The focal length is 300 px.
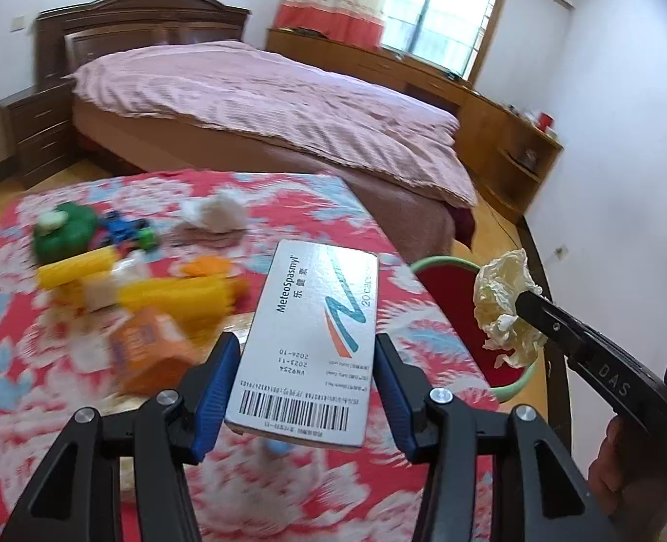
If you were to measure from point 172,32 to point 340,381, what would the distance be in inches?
101.20

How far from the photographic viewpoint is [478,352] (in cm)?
49.8

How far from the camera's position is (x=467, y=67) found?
2529 millimetres

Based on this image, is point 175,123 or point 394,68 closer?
point 175,123

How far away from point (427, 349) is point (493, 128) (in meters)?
2.788

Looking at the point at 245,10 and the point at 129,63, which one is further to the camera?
the point at 245,10

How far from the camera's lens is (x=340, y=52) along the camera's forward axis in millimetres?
2541

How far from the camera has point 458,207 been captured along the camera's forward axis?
2.604 feet

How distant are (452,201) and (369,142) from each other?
29.7 cm

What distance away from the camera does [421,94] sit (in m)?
2.546

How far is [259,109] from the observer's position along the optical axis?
87.4 centimetres

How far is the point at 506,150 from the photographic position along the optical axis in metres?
2.210

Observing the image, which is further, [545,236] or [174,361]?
[545,236]

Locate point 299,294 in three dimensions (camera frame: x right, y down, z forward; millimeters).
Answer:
(-14, 10, 120)

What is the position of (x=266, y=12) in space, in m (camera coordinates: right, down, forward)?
(-0.665, -2.845, 2.325)

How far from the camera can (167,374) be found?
0.532 ft

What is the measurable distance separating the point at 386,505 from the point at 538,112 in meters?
3.333

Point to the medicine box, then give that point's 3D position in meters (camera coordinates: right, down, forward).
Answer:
(312, 340), at (-0.008, 0.025, 0.108)
